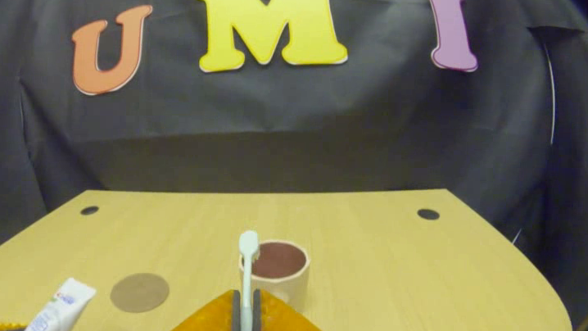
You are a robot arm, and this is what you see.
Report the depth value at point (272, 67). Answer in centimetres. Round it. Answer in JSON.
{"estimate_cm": 59}
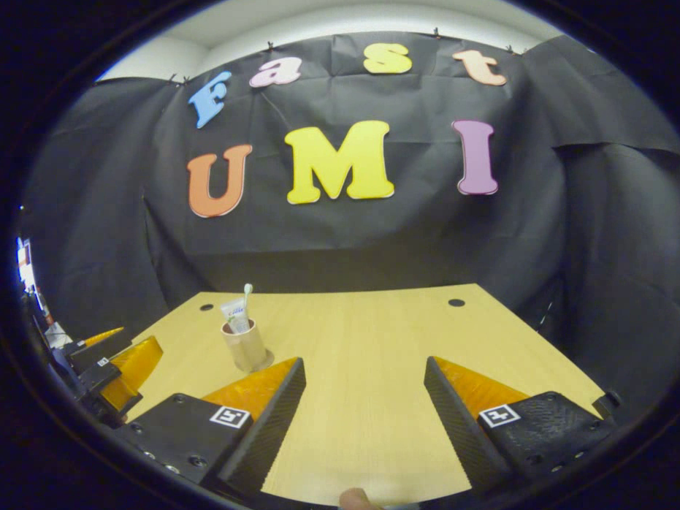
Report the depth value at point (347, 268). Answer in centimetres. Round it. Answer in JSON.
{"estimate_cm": 75}
